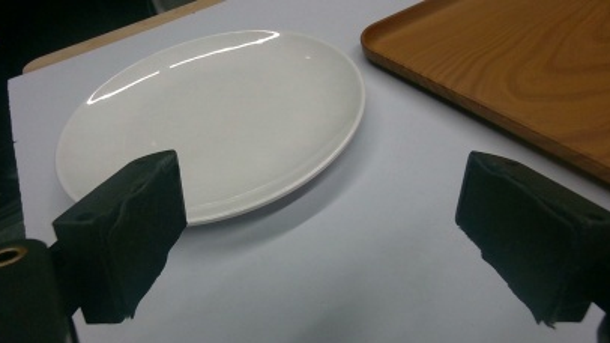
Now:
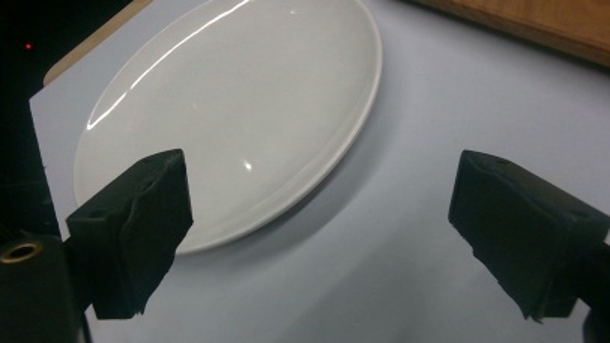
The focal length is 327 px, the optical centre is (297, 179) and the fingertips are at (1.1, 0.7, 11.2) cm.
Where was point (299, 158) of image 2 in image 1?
[281, 166]
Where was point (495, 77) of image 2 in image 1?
[449, 134]
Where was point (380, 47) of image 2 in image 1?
[364, 97]
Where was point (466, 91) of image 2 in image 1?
[428, 140]
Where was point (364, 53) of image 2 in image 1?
[349, 99]
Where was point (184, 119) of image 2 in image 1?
[176, 122]
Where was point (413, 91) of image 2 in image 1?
[386, 133]
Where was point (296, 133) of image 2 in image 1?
[282, 147]
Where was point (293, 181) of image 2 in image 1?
[274, 182]
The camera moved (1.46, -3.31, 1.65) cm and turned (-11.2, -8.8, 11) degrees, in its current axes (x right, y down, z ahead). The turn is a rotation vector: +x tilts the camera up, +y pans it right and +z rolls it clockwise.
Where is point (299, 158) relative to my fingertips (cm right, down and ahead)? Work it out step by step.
Match in image 1: (281, 166)
Lens distortion: small
With the camera's turn undone = (281, 166) rotated by (11.2, 8.8, -11) degrees = (323, 99)
Shift in y = 99 - 158 = -59 px
Pixels from centre = 99 - 179 = -80 px
Depth = (focal length * move down - pixels from centre * move ahead) / shift = (327 * (-3.31) - (-80) * 1.65) / (-59) = (-1082.37 - (-132)) / (-59) = -950.37 / (-59) = 16.1 cm
Right of the camera = (x - centre x) * depth / focal length = (299 - 297) * 16.1 / 327 = 0.1 cm
Down from the camera = (y - centre y) * depth / focal length = (158 - 179) * 16.1 / 327 = -1.0 cm
Offset = (right, down, depth) - fingertips = (0.1, -1.0, 16.1) - (1.1, 0.7, 11.2) = (-1.0, -1.7, 4.9) cm
Between the fingers? no
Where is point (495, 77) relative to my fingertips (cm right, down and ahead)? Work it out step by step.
Match in image 1: (449, 134)
Lens distortion: small
With the camera's turn undone = (449, 134) rotated by (11.2, 8.8, -11) degrees = (507, 20)
Shift in y = 20 - 77 = -57 px
Pixels from centre = 20 - 179 = -159 px
Depth = (focal length * move down - pixels from centre * move ahead) / shift = (327 * (-3.31) - (-159) * 1.65) / (-57) = (-1082.37 - (-262.35)) / (-57) = -820.02 / (-57) = 14.4 cm
Right of the camera = (x - centre x) * depth / focal length = (495 - 297) * 14.4 / 327 = 8.7 cm
Down from the camera = (y - centre y) * depth / focal length = (77 - 179) * 14.4 / 327 = -4.5 cm
Offset = (right, down, depth) - fingertips = (8.7, -4.5, 14.4) - (1.1, 0.7, 11.2) = (7.6, -5.2, 3.2) cm
Between the fingers? no
